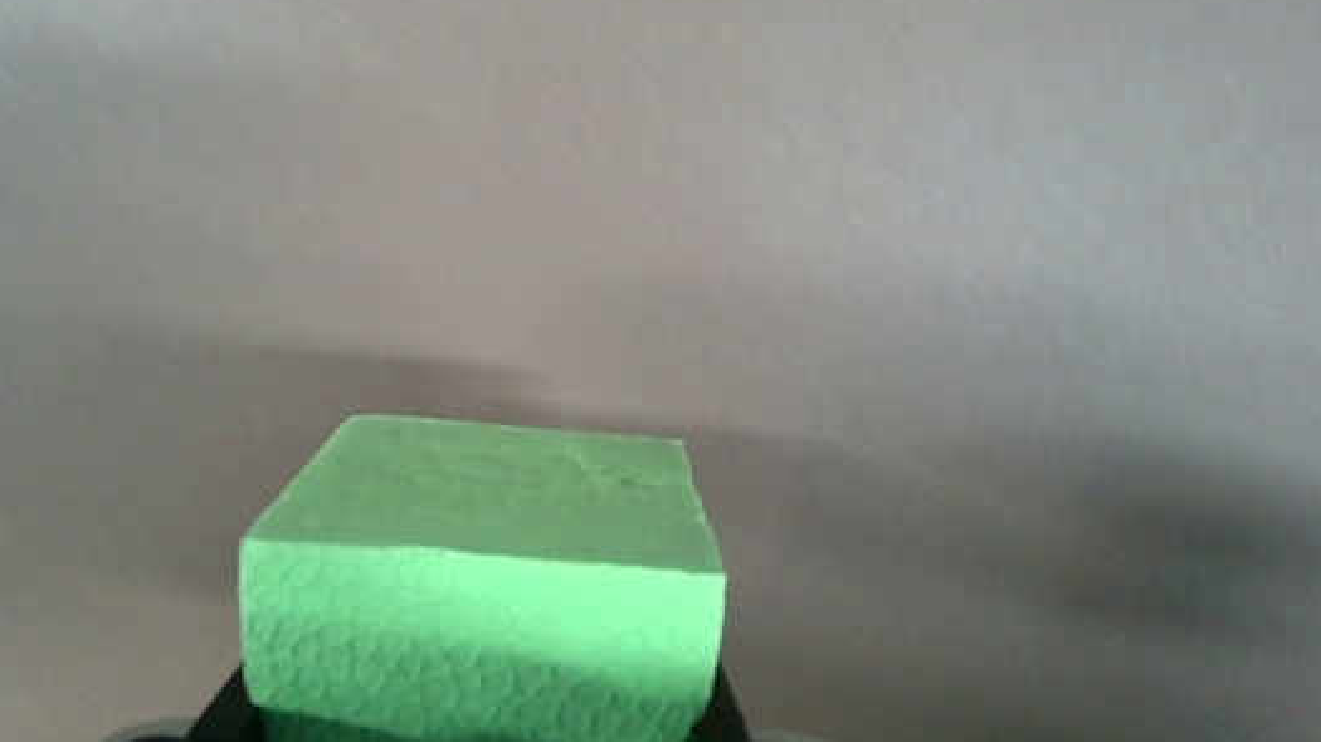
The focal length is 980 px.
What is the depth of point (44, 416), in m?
0.233
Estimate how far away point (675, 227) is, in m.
0.228
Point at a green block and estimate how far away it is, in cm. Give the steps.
Location: (481, 607)
Edges: (245, 672), (713, 672)
Size in pixels = 713 - 245 = 468 px
Real size ≈ 6.0 cm
Distance = focal length × real size / size in pixels = 980 × 6.0 / 468 = 12.6 cm
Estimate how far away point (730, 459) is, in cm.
23.9
